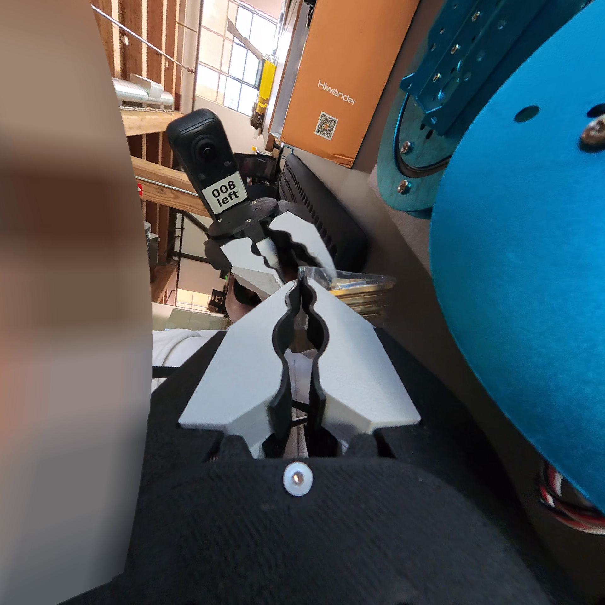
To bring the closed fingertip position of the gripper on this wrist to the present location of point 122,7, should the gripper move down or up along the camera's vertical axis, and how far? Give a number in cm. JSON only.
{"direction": "up", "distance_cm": 473.7}

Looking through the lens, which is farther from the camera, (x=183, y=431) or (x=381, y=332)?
(x=381, y=332)

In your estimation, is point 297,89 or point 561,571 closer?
point 561,571

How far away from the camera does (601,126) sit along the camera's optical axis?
46 mm

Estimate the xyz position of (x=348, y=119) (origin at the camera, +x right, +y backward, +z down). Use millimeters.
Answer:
(47, -261, -188)

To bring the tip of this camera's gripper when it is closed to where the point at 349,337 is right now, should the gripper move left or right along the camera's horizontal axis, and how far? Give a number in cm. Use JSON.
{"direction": "right", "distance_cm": 1.9}

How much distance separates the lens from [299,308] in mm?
133

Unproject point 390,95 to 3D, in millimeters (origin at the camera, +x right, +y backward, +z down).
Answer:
(84, -241, -197)

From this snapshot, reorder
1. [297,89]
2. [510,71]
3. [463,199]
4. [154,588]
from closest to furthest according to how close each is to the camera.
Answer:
[154,588], [463,199], [510,71], [297,89]

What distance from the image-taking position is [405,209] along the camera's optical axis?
120mm

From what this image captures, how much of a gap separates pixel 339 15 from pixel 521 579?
0.34m

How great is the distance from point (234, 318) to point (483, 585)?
0.855ft

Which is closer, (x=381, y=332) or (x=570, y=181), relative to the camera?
(x=570, y=181)

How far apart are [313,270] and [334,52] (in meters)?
0.22

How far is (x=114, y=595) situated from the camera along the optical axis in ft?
0.12

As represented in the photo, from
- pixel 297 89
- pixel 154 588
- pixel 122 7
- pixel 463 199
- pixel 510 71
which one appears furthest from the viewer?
pixel 122 7

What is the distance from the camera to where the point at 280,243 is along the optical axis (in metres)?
0.21

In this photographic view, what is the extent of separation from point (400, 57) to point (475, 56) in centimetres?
21.0

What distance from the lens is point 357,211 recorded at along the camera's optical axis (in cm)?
25.3

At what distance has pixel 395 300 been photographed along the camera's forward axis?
0.17 m

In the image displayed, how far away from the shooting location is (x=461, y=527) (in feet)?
0.14

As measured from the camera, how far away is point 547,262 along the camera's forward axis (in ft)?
0.15

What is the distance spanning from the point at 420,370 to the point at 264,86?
301.3 cm

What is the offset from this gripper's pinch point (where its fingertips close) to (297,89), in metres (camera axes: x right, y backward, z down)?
(-0.003, -0.089, -0.190)

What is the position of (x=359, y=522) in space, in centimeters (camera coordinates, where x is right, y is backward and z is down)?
(1.0, -4.4, 3.9)

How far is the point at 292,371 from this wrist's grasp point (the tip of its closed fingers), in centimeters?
13.1

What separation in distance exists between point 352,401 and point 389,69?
31.3 cm
